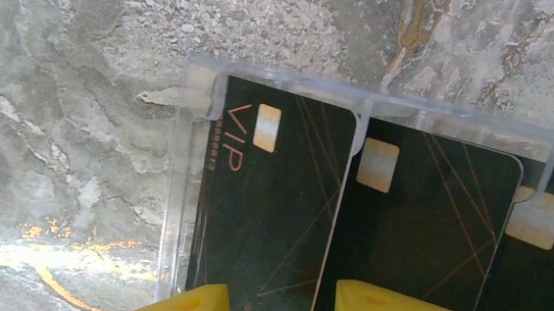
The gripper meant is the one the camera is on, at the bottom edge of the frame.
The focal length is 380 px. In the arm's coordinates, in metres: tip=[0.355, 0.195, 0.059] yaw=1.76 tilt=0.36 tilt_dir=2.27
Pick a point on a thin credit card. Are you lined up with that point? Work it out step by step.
Thin credit card: at (278, 144)
Spot straight below the gripper: (283, 300)
Offset right in the picture ≈ 0.002 m
Offset up in the picture ≈ 0.037 m
Picture right, in the arm's axes = (cos(yaw), sin(yaw)) = (cos(1.76), sin(1.76)) = (-0.188, 0.982)
Picture up, in the arm's axes = (-sin(yaw), cos(yaw)) = (-0.982, -0.188)
Move = offset right · picture right + offset up · picture up = 0.002 · (-0.188, 0.982) + 0.037 · (-0.982, -0.188) = (-0.037, -0.005) m
Target = tip + move = (0.355, 0.195) + (-0.037, -0.005) = (0.318, 0.190) m
Length of the move = √((-0.037)² + (-0.005)²) = 0.037 m
Lined up (within 0.02 m)? 0.037 ≥ 0.02, so no
